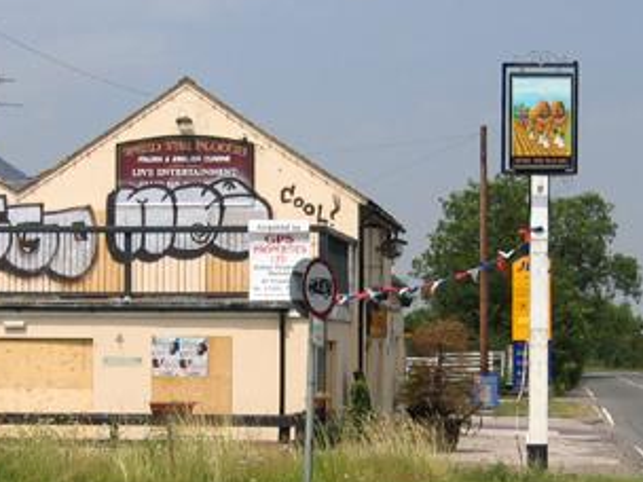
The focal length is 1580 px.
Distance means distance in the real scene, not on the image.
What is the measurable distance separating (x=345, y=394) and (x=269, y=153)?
8593 millimetres

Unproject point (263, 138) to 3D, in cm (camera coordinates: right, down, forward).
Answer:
(-141, -247, 3847)

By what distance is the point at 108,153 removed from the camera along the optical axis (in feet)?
127

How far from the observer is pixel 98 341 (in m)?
27.5

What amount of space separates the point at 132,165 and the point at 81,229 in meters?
10.4

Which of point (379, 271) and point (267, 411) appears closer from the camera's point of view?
point (267, 411)

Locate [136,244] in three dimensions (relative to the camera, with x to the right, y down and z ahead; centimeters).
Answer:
(-365, 6, 3125)

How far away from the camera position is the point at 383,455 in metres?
20.1

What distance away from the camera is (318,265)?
17.5 m

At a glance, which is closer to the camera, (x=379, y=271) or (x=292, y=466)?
(x=292, y=466)

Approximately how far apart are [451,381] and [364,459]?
1156 centimetres

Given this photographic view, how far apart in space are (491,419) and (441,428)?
19.7 meters

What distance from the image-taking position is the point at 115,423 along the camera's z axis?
24.3 meters

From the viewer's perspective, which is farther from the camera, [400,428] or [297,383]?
[297,383]

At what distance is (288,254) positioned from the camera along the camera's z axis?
2559 centimetres

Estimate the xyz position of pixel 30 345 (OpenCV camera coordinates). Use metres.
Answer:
(-5.10, 1.83, 27.69)

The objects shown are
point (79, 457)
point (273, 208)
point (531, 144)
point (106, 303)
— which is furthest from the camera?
point (273, 208)

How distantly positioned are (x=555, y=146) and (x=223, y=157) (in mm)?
16360

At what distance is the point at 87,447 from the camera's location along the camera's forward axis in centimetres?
2073

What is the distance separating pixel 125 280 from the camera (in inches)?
1095

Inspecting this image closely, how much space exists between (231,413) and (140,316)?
231 cm

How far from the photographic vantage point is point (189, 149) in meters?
38.6

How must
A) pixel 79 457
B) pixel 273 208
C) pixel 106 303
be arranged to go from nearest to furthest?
pixel 79 457 → pixel 106 303 → pixel 273 208
